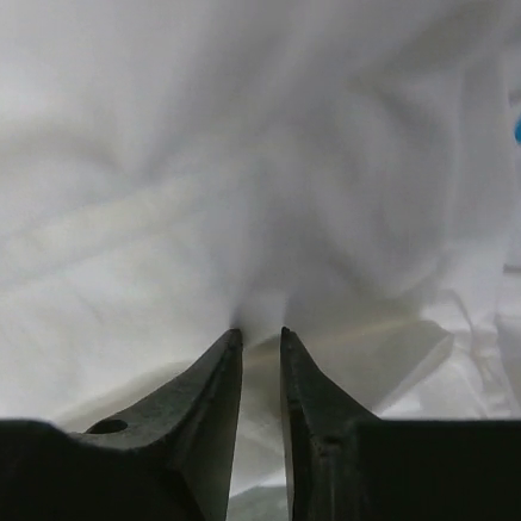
**How far are the pincers' tips from the cloth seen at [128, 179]?
1) 11.0 cm 2) 6.6 cm**
2

